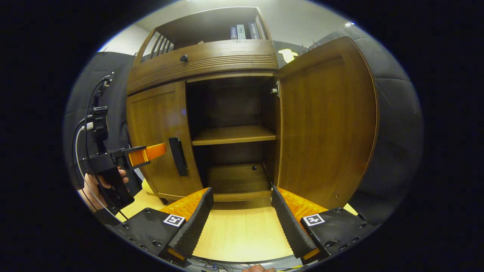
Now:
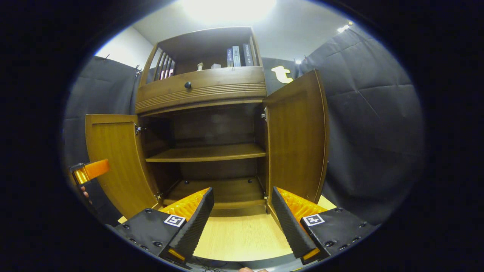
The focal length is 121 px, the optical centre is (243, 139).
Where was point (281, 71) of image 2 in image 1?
[288, 53]
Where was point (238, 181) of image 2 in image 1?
[241, 168]
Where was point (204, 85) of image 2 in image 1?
[203, 58]
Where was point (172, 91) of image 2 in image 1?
[167, 66]
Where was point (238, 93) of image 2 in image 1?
[243, 64]
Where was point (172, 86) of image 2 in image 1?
[167, 61]
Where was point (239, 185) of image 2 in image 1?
[243, 173]
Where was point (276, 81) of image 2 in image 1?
[283, 62]
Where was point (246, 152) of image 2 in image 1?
[252, 135]
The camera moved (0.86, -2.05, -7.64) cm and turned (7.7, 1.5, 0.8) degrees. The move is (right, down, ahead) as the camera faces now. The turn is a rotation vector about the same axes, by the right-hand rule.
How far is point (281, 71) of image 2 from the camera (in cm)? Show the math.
Match in image 1: (288, 53)
Lens distortion: too large to triangulate
Depth ≈ 101.5 cm
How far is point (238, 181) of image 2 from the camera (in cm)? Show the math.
Match in image 1: (241, 168)
Lens distortion: too large to triangulate
Depth ≈ 74.4 cm
